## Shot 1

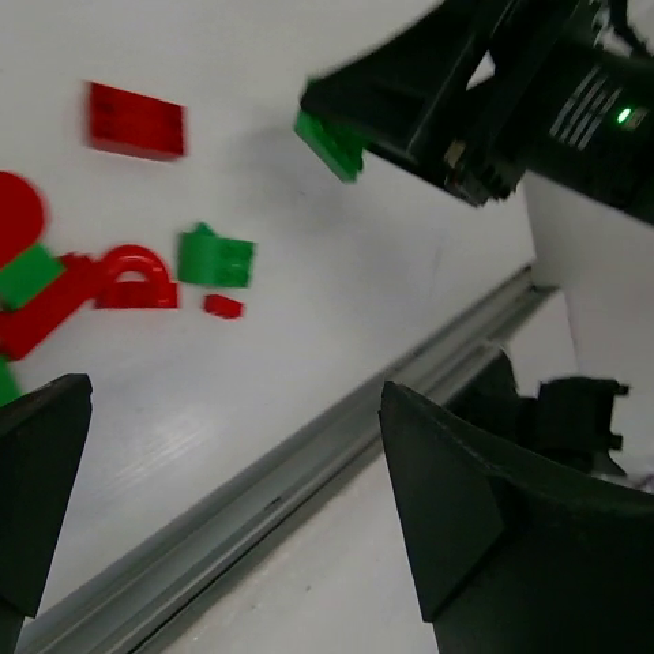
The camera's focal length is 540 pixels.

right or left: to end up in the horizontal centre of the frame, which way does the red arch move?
Right
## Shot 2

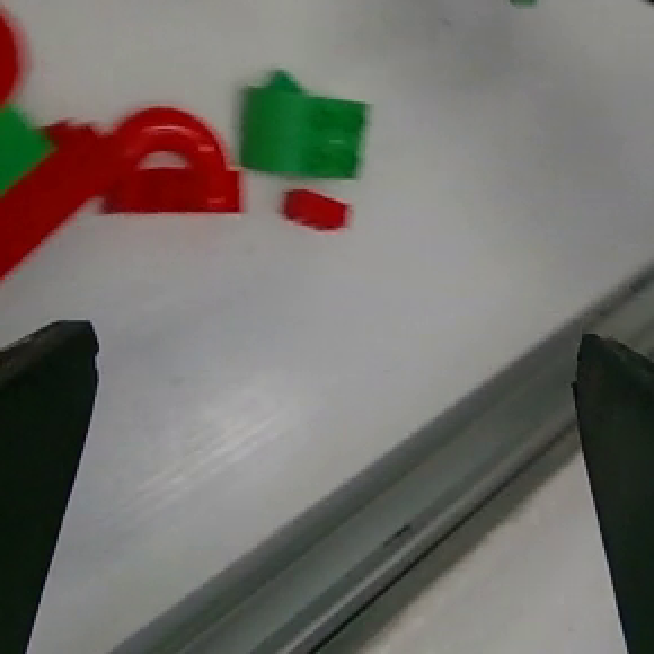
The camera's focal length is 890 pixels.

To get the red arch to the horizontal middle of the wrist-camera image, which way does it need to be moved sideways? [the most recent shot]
Right
